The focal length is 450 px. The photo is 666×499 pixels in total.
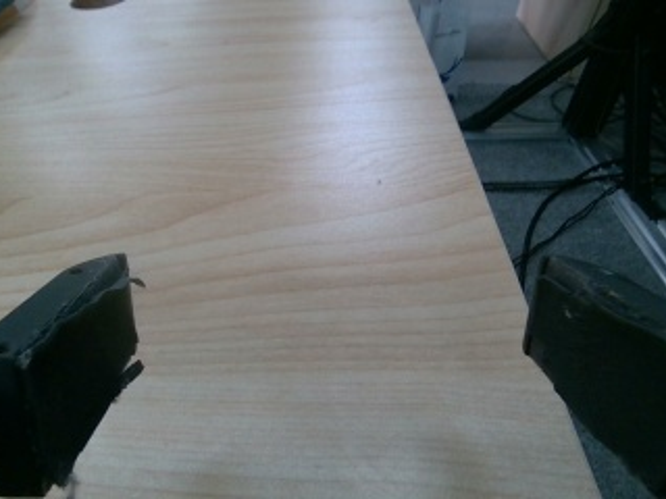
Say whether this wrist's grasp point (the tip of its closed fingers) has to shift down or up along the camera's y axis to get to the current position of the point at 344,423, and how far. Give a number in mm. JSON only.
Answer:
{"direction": "down", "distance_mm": 40}

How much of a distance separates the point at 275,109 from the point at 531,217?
0.945 m

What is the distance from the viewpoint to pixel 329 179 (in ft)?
0.634

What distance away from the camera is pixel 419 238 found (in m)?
0.170

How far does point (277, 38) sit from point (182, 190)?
0.518 feet

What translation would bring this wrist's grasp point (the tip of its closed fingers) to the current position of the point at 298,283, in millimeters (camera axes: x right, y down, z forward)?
(-11, 5, 42)

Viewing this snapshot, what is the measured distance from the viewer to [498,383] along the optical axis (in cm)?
13.1

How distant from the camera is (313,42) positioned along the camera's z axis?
289 mm

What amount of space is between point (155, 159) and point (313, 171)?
0.075 meters

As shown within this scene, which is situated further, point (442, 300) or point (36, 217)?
point (36, 217)

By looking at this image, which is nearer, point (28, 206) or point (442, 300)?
point (442, 300)

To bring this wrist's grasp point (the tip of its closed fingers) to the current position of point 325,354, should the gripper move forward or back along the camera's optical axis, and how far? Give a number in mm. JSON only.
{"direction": "forward", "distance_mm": 23}

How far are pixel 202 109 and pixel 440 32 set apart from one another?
3.800ft

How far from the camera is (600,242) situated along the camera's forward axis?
992 millimetres

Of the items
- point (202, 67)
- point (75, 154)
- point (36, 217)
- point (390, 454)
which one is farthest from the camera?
point (202, 67)

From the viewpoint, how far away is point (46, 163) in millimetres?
203

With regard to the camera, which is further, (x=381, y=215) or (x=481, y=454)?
(x=381, y=215)

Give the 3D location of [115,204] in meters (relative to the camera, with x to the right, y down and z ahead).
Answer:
(-0.091, -0.019, 0.182)

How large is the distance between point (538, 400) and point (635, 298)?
0.062 m

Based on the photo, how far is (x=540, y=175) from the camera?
1.143 metres

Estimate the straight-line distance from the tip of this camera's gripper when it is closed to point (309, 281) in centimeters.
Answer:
4.3

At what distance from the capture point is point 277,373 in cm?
13.2

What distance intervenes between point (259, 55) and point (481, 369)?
0.754 ft

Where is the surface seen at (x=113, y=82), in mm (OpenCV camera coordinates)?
(-131, -100, 257)

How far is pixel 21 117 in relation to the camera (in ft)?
0.761

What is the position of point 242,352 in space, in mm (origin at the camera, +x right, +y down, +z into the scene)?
(-28, 31, 136)

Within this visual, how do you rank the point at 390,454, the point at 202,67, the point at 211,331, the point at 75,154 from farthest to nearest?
the point at 202,67 > the point at 75,154 > the point at 211,331 > the point at 390,454
